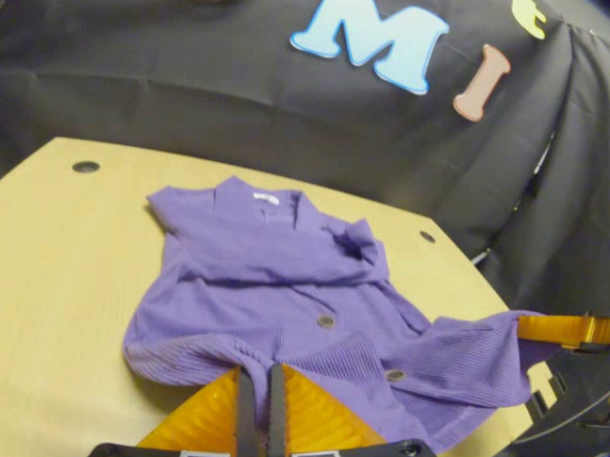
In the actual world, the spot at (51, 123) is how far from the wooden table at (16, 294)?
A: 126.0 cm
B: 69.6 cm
B
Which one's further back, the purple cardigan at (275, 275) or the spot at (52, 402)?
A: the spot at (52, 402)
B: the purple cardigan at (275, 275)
B
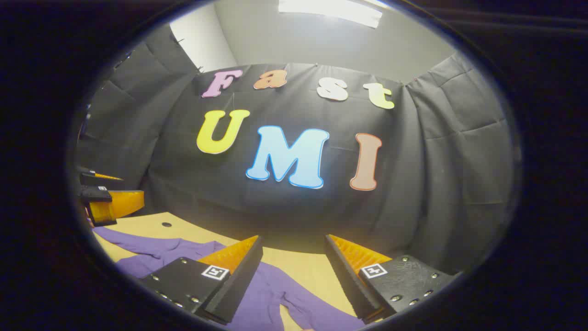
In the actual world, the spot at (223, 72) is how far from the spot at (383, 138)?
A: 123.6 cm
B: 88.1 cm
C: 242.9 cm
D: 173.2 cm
A
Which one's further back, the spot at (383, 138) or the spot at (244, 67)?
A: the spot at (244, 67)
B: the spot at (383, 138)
A
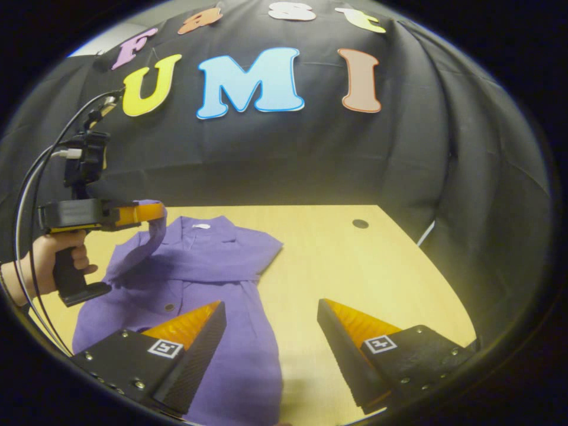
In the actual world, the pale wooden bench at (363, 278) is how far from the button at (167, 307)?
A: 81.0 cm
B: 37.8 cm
B
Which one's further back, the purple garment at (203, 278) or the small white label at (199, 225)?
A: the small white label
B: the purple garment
A
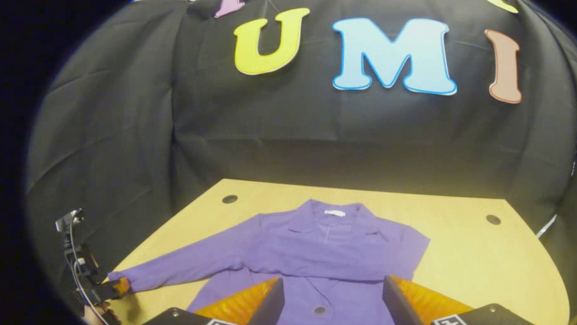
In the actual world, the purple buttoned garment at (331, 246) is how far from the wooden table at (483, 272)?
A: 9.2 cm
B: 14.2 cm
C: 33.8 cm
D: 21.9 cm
C
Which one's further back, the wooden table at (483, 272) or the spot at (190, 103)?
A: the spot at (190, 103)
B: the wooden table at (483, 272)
A
